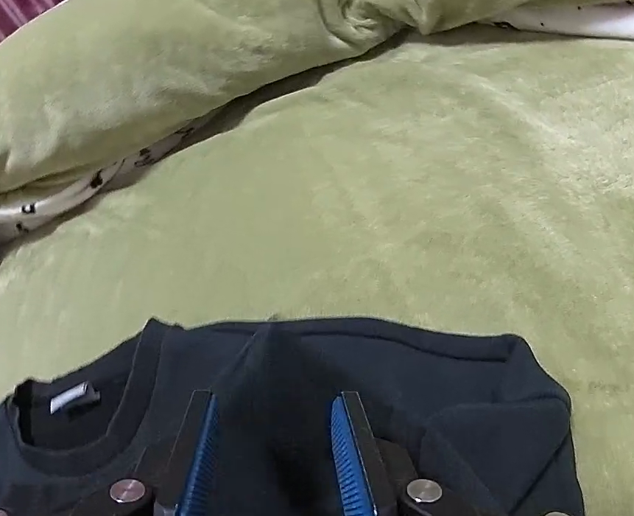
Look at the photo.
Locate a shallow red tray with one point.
The camera can't see the shallow red tray from here.
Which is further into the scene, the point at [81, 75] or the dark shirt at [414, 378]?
Farther: the point at [81, 75]
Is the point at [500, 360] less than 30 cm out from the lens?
Yes.
